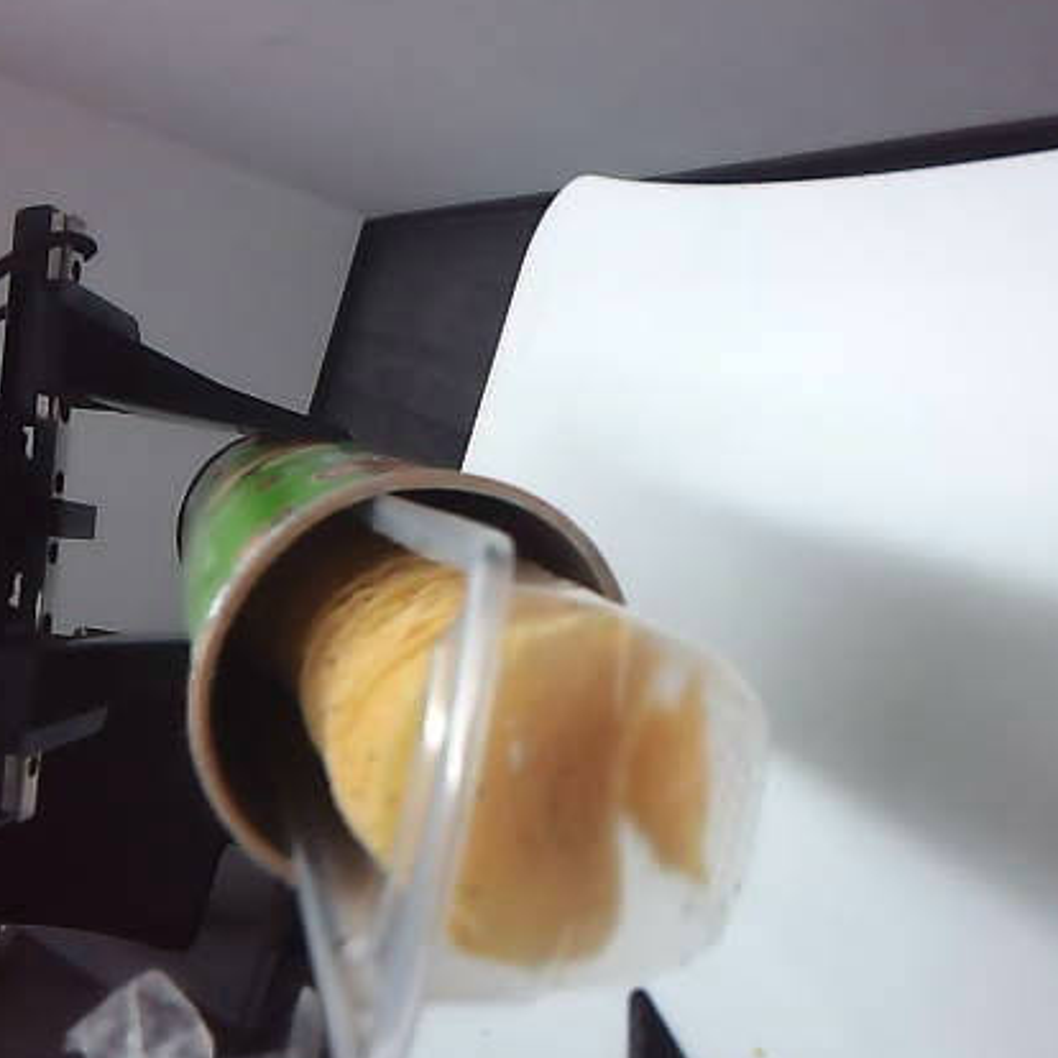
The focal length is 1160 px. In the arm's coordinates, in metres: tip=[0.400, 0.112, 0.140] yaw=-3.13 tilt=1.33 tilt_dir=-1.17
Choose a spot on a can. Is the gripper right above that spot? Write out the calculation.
Can: at (236, 734)
Going straight down, the gripper lands: right of the image
Offset right in the image ≈ -0.083 m
Offset up in the image ≈ 0.054 m
Image right, in the arm's axes = (cos(yaw), sin(yaw)) = (cos(-3.13), sin(-3.13)) = (-1.000, -0.012)
Image up, in the arm's axes = (-sin(yaw), cos(yaw)) = (0.012, -1.000)
Move = offset right * image right + offset up * image up = -0.083 * (-1.000, -0.012) + 0.054 * (0.012, -1.000) = (0.084, -0.053) m
Target = tip + move = (0.400, 0.112) + (0.084, -0.053) = (0.484, 0.059) m
Distance to move = sqrt(0.084^2 + (-0.053)^2) = 0.099 m
Lined up (within 0.02 m)? 0.099 >= 0.02, so no
